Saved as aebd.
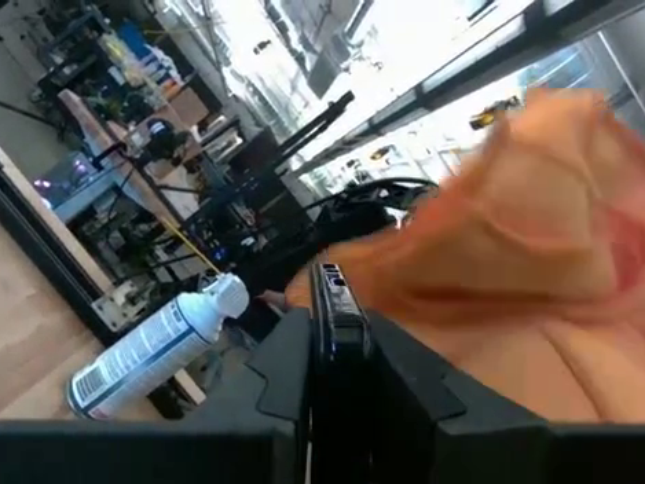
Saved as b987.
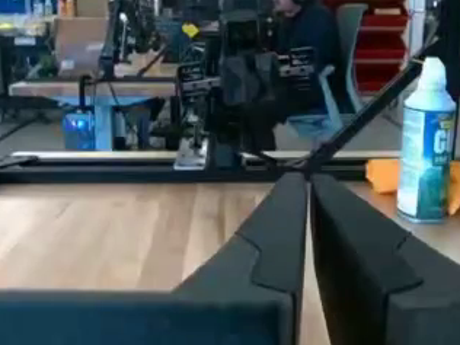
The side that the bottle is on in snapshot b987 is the right.
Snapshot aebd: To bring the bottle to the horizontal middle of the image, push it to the right.
